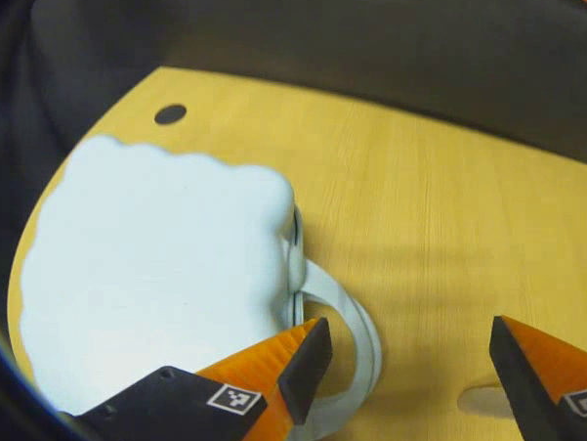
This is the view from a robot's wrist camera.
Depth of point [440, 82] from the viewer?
15.5 in
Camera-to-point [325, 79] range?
18.3 in
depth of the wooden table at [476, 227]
13.8 in
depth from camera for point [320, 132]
17.6 in
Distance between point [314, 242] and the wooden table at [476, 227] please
8.2 in
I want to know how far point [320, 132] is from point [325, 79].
4.5 in
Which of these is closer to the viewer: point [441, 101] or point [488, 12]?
point [488, 12]
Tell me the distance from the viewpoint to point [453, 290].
12.0 in
